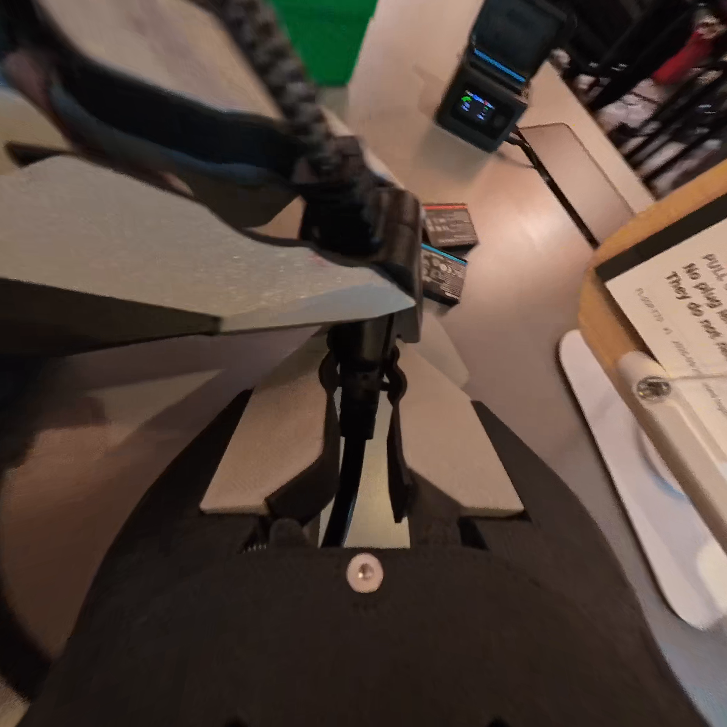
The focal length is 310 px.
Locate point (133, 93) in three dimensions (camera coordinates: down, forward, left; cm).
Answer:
(-5.7, 6.5, 4.9)

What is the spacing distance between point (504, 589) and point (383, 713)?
0.02 m

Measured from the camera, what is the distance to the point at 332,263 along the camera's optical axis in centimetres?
8.0

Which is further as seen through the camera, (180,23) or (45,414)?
(45,414)

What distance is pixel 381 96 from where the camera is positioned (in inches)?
11.88

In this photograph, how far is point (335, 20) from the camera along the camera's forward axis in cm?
23.5

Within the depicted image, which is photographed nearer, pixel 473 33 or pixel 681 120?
pixel 473 33

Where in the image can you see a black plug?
(363,350)

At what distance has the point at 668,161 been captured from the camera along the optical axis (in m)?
1.72

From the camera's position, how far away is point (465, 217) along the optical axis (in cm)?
26.5

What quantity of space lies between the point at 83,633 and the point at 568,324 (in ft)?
1.10

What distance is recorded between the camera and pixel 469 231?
10.33 inches

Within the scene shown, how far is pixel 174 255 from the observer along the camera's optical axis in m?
0.06

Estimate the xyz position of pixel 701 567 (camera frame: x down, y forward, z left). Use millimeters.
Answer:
(154, 231, -255)

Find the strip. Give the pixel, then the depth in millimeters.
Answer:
[397,220], 92 millimeters

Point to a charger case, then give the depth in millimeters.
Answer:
(484, 106), 290 millimeters

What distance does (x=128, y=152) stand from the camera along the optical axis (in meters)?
0.08

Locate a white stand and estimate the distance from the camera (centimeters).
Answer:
[629,491], 23.5 centimeters

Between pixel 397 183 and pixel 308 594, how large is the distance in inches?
4.24

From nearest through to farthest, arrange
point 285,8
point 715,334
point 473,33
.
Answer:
point 715,334, point 285,8, point 473,33

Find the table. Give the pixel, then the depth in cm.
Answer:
(511, 334), 25.6 cm

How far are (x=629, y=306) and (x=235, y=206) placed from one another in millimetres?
190
